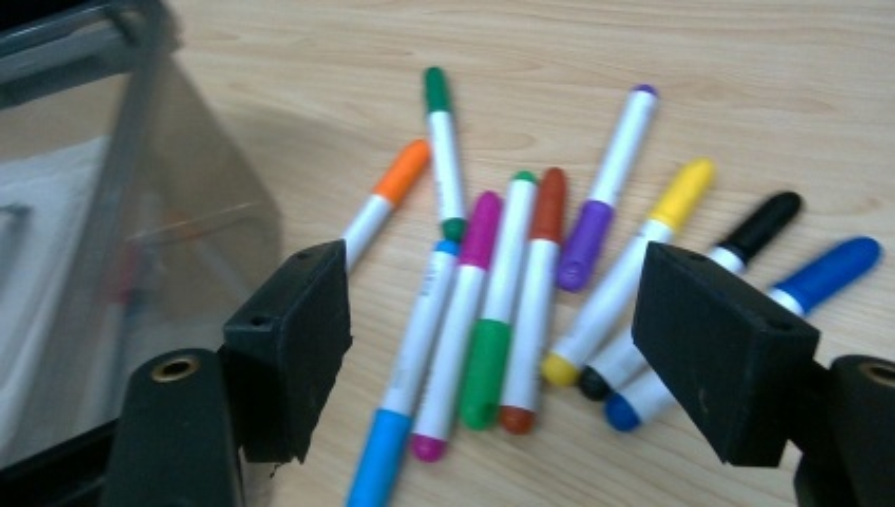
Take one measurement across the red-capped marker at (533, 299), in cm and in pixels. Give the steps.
Physical span ≈ 13.2 cm
Edge pixels: (514, 434), (553, 170)
Apparent span = √((553 - 514)² + (434 - 170)²) = 267 px
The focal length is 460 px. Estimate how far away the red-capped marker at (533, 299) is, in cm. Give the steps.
Depth = focal length · physical span / apparent span = 460 · 13.2 / 267 = 22.7 cm
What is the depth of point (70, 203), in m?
0.332
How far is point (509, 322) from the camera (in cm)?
21.1
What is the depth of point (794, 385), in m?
0.068
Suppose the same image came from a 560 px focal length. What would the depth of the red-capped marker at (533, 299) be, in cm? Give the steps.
Depth = focal length · physical span / apparent span = 560 · 13.2 / 267 = 27.7 cm
